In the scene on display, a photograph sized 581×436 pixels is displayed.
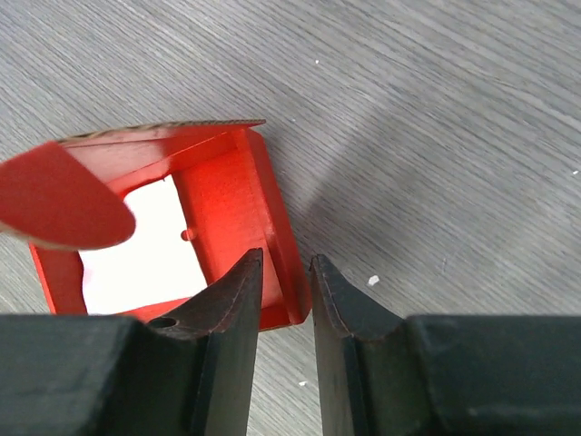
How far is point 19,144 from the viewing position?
20.5 centimetres

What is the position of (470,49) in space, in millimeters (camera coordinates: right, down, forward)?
(67, -63, 131)

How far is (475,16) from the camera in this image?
13.0cm

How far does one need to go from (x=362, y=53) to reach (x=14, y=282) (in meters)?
0.241

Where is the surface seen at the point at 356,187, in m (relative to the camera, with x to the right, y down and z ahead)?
(0.027, -0.013, 0.150)

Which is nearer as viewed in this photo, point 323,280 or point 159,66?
point 323,280

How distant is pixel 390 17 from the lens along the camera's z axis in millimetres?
138

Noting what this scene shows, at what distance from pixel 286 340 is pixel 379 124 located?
0.347ft

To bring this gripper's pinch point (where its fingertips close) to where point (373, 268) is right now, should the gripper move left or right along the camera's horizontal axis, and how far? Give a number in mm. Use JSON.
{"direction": "right", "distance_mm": 38}

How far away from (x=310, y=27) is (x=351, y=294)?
0.371 feet

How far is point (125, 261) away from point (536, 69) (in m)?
0.197

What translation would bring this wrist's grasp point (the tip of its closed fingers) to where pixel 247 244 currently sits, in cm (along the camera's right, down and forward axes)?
(-1.8, -0.5, 1.6)

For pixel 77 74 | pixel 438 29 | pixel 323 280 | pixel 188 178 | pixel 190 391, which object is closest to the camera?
pixel 190 391

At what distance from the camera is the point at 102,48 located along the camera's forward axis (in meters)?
0.180

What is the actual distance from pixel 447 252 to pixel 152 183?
13.5cm

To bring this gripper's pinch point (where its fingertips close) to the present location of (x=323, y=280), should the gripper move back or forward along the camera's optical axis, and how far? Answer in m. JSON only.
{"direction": "back", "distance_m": 0.040}

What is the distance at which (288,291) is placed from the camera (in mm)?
140

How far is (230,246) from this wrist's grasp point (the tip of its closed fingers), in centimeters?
3.2

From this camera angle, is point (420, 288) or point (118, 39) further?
point (118, 39)

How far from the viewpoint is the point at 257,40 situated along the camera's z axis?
0.156 meters

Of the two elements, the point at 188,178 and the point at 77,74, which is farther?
the point at 77,74

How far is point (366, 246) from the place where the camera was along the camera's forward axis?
0.152 metres

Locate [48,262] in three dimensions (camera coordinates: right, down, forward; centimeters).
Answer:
(-12.2, 2.3, 17.6)

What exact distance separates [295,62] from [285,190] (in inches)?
2.17

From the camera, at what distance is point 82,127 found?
0.190 meters

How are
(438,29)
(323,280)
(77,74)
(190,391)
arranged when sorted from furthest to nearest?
(77,74)
(438,29)
(323,280)
(190,391)

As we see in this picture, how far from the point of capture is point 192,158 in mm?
156
